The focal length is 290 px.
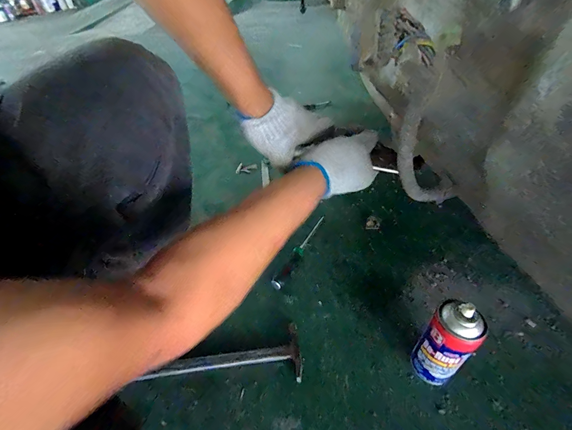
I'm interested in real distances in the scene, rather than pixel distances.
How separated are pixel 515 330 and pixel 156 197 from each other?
0.664 metres

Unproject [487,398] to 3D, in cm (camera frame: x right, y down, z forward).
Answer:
(32.3, 29.4, 46.4)

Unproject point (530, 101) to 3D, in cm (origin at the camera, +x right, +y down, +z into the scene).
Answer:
(14.7, -6.8, 17.4)

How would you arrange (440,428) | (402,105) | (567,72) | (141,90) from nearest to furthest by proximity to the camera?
1. (567,72)
2. (402,105)
3. (141,90)
4. (440,428)

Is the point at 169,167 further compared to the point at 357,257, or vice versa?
the point at 357,257

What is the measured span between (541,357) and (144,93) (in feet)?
2.445

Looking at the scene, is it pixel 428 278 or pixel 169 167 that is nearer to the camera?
pixel 169 167

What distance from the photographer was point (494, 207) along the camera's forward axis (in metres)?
0.236

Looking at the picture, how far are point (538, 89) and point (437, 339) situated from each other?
13.94 inches

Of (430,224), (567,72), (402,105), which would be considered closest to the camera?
(567,72)

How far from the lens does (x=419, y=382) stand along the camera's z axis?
1.605 feet

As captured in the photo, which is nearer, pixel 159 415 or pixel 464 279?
pixel 159 415

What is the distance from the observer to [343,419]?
0.456 metres

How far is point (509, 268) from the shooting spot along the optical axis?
1.966ft

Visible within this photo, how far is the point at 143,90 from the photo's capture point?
0.349m

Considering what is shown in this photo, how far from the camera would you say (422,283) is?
0.623 m

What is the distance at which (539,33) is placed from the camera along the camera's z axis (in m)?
0.164

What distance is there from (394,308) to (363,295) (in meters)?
0.066

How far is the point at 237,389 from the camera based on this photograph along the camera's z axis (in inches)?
19.42

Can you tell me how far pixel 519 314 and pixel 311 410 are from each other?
43.3 centimetres

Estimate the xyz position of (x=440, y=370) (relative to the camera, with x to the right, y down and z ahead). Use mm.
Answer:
(236, 239, 443)

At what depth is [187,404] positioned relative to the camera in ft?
1.560

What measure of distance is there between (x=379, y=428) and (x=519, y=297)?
37.7 cm
